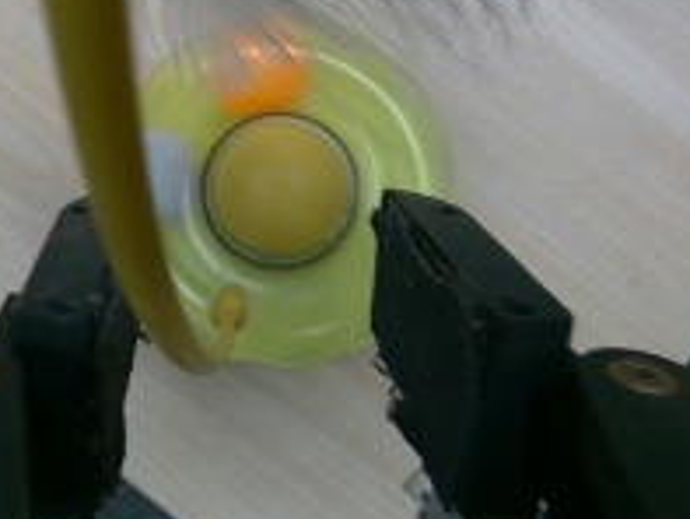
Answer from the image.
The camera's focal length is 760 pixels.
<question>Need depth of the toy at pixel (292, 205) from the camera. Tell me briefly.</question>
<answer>The range from the camera to the toy at pixel (292, 205) is 177 mm.</answer>
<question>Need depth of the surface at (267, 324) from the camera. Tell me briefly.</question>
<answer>The range from the camera to the surface at (267, 324) is 185 mm.</answer>
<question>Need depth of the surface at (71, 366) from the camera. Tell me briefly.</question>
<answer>The range from the camera to the surface at (71, 366) is 71 mm.</answer>
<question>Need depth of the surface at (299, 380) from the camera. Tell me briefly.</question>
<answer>The range from the camera to the surface at (299, 380) is 239 mm.</answer>
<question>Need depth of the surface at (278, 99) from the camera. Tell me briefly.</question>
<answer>The range from the camera to the surface at (278, 99) is 180 mm.</answer>
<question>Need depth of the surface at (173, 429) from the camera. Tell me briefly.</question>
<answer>The range from the camera to the surface at (173, 429) is 234 mm.</answer>
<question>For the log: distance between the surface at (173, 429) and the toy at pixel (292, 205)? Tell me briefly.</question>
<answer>distance from the surface at (173, 429) to the toy at pixel (292, 205) is roughly 95 mm</answer>
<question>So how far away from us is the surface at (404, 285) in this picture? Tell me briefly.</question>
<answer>The estimated depth of the surface at (404, 285) from the camera is 97 mm.</answer>
